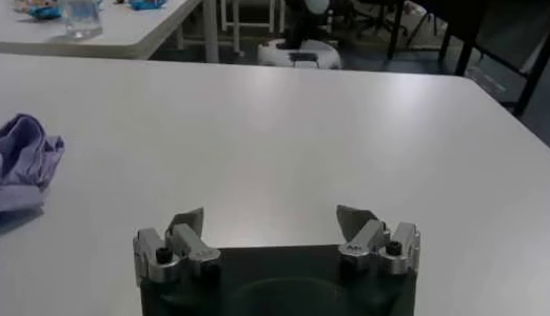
Distance from camera to pixel (x=122, y=175) minus distance to pixel (x=25, y=204): what is it, in centimetres? Tell me briefly. Around 4.6 cm deeper.
Please compute the straight-line distance between pixel (x=122, y=175) and pixel (x=277, y=28). Report lengths in centimetres. Tell me briefly. Approximately 366.8 cm.
Taking 200 cm as the threshold, is pixel (x=277, y=28) beyond it from the camera? Reply YES or NO. YES
Camera-wise, pixel (x=285, y=50) or pixel (x=96, y=275), which is closer? Tell me briefly. Pixel (x=96, y=275) sits closer.
Find the depth of pixel (x=366, y=18). Report lengths in centimetres. Tell me briefly. That's 381.6 cm.
Could you estimate how far pixel (x=386, y=172) is from the camera, in centimetres? Tell me briefly. Roughly 36.4 cm from the viewpoint.
Measure pixel (x=366, y=18) to pixel (x=285, y=50), straight line. Report lengths in centimetres. Tell me briefly. Straight line: 186.9 cm.
Calculate the distance from pixel (x=96, y=275) to pixel (x=25, y=204). Report lengths in centimetres. Tell me briefly. roughly 10.6 cm
